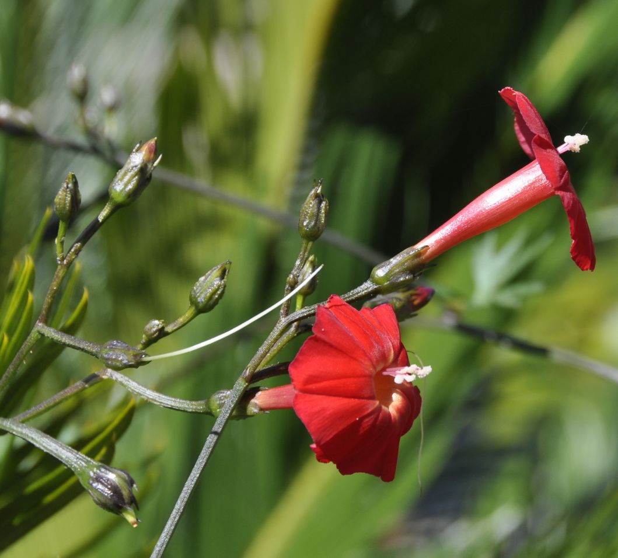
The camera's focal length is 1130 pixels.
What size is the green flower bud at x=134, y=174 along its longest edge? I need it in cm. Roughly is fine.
1 centimetre

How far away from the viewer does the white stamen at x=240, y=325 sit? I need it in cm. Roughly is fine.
14 centimetres

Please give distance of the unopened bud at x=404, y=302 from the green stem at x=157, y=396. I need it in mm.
40 millimetres

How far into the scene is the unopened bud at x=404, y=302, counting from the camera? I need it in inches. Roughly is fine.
6 inches

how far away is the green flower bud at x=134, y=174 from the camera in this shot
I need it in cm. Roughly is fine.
14 centimetres

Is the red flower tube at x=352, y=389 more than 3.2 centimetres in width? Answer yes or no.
no

